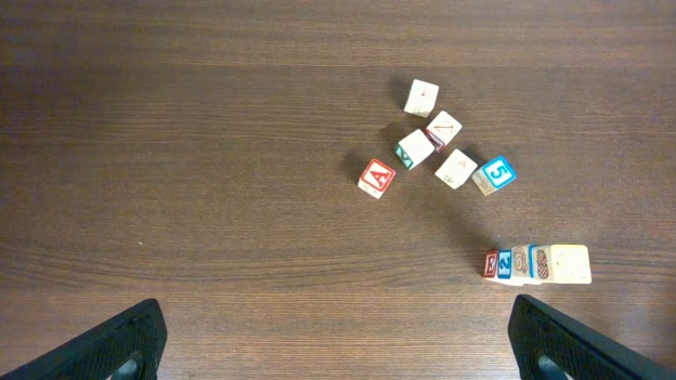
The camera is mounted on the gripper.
1. Would you say the spot at pixel column 622, row 367 sits under 10 cm away from the camera? Write 1 for yes and 0 for no.
1
2. How do the spot at pixel column 166, row 282 and the spot at pixel column 537, row 328 compare, which is closer to the camera?
spot at pixel column 537, row 328
3. Who is nearer to the camera, the spot at pixel column 547, row 329 or the spot at pixel column 237, row 327?
spot at pixel column 547, row 329
4. Distance between the spot at pixel column 547, row 329 and the spot at pixel column 622, row 367 please
[cm] Digits only.
1.7
5. Next, the distance between the spot at pixel column 237, row 327 and the spot at pixel column 537, row 328. [cm] Digits only.
35.1
6. What's the distance from my viewpoint to the spot at pixel column 641, row 266, in cm? Digits only.
39.9
